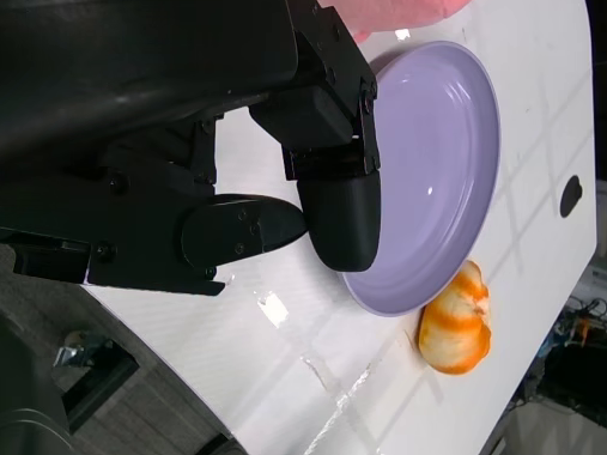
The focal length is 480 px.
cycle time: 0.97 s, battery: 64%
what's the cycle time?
the cycle time is 0.97 s.

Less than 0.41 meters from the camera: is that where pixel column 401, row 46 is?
yep

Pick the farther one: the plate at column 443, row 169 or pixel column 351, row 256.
plate at column 443, row 169

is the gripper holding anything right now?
nothing that i can see

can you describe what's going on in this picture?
a black robot gripper is reaching over a shiny white table with a light purple plate on it. next to the plate is an orange and cream colored item that looks like bread or a pastry, and part of something pink shows at the top. there's a grey floor below and some clutter off to the right.

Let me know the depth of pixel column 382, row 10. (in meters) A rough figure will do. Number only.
0.21

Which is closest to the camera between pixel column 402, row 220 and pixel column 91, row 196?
pixel column 91, row 196

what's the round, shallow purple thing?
a plate

